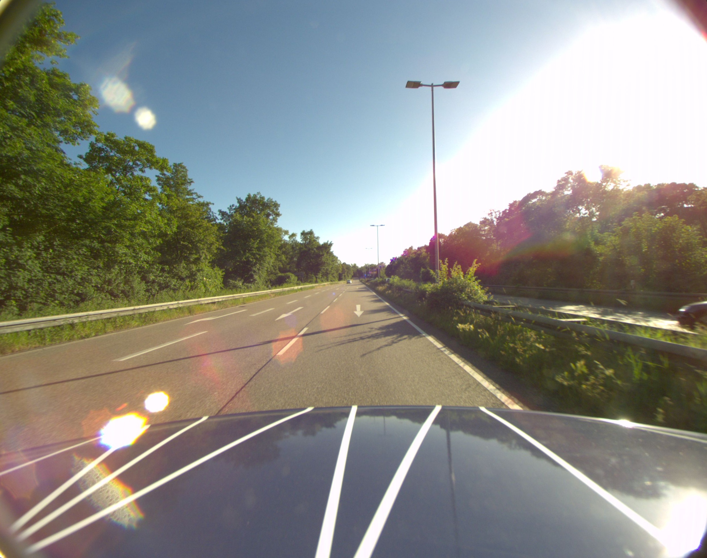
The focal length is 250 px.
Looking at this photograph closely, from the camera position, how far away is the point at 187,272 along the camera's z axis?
1863cm

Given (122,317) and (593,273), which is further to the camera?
(593,273)

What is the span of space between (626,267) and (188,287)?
31.5 metres

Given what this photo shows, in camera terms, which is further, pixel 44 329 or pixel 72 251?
pixel 72 251

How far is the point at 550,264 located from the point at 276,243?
28.0 meters

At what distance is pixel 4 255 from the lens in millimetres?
9081

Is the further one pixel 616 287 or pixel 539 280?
pixel 539 280

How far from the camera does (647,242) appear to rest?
15665 millimetres

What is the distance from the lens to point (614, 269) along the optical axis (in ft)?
55.2

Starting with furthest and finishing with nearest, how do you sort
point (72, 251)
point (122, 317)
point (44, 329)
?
point (72, 251)
point (122, 317)
point (44, 329)

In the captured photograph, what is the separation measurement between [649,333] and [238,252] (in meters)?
30.2

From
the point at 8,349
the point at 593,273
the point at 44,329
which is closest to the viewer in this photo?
the point at 8,349

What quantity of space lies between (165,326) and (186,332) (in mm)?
2576

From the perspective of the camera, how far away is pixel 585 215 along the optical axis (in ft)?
145

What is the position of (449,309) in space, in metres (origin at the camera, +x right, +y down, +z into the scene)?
(3.18, 0.92, 8.34)

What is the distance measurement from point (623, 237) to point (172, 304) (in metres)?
26.9

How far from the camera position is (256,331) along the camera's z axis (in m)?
8.45

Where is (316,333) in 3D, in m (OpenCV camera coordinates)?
(-1.20, 1.63, 7.78)

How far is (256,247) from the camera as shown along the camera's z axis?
92.6 ft

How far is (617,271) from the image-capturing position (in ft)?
56.1

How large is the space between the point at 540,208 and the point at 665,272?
32.7 metres

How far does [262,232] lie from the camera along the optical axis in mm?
28858

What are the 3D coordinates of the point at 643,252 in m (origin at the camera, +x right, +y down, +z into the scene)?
(18.11, -1.81, 15.57)
